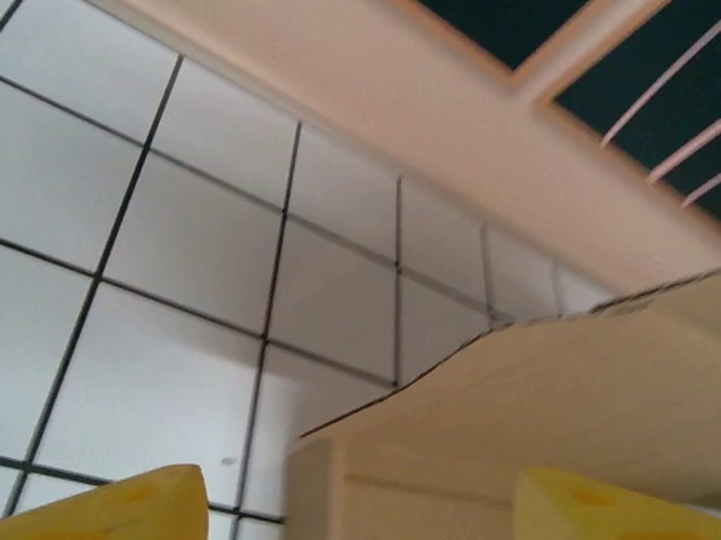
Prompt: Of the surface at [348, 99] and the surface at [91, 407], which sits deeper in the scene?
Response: the surface at [348, 99]

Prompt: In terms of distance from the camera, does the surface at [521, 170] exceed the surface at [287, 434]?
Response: yes

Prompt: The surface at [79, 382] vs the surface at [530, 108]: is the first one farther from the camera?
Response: no

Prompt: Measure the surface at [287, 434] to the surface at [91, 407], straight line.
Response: 10.6 centimetres

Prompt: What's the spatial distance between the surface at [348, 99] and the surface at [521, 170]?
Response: 17.7 centimetres

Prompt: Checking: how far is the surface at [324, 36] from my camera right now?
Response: 44.8 centimetres

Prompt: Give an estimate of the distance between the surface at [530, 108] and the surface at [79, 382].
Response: 40.3 centimetres

